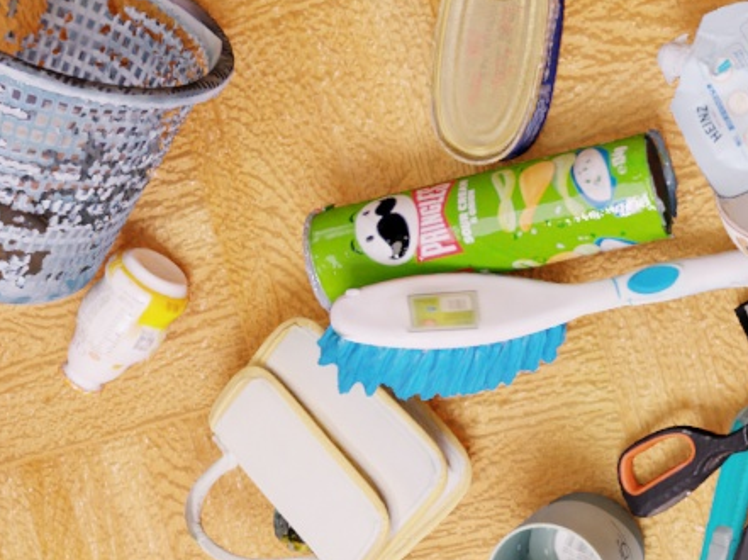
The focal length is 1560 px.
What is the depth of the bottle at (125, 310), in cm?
109.1
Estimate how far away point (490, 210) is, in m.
0.961
